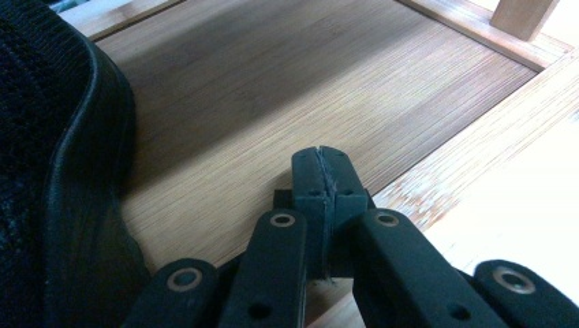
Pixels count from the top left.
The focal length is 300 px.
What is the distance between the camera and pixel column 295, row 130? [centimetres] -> 13.1 centimetres.
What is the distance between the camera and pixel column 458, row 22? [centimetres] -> 14.9 centimetres.
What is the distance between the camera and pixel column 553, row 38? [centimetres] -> 13.4 centimetres.
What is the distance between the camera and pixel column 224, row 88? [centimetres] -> 15.2 centimetres.
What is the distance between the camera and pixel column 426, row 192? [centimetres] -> 10.3 centimetres.
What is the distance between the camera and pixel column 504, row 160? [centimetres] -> 10.6 centimetres.
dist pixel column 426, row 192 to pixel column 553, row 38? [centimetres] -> 10.3 centimetres.
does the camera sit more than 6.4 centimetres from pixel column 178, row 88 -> Yes.
